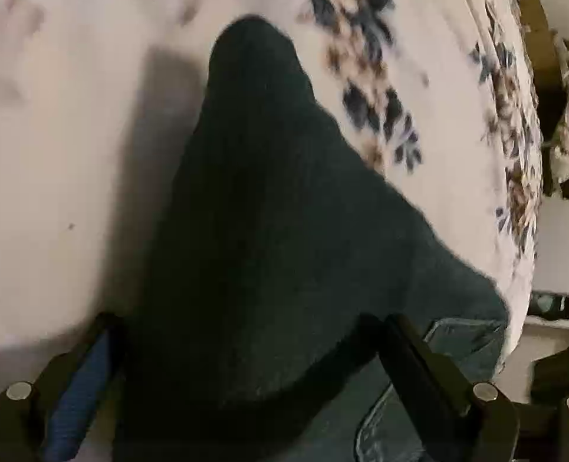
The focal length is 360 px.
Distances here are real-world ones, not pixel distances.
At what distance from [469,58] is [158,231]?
0.329 m

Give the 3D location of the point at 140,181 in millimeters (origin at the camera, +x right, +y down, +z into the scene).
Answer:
(-39, -13, 93)

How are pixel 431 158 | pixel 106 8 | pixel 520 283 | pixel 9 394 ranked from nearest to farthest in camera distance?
pixel 9 394 → pixel 106 8 → pixel 431 158 → pixel 520 283

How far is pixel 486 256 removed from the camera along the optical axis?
0.318m

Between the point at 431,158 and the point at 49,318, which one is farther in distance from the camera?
the point at 431,158

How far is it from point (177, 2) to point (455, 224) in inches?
9.24

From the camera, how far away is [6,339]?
0.225 feet

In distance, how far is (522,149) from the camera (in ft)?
1.522

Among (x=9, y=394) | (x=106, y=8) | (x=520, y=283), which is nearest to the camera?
(x=9, y=394)

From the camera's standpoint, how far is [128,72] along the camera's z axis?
0.088 metres

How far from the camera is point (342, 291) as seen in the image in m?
0.102

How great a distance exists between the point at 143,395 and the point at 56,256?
0.044 m

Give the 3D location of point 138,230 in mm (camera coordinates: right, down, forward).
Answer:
(-40, 0, 94)

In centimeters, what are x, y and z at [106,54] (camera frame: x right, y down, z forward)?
(-4.9, -4.9, 8.3)

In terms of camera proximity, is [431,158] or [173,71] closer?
[173,71]

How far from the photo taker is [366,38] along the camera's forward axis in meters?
0.167

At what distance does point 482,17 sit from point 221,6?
41.3 centimetres

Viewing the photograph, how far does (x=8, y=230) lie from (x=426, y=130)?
0.730ft

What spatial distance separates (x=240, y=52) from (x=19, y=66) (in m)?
0.062

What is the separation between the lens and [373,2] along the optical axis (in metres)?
0.173

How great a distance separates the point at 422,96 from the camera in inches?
8.21

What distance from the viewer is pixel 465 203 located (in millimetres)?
265

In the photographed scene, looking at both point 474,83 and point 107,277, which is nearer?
point 107,277
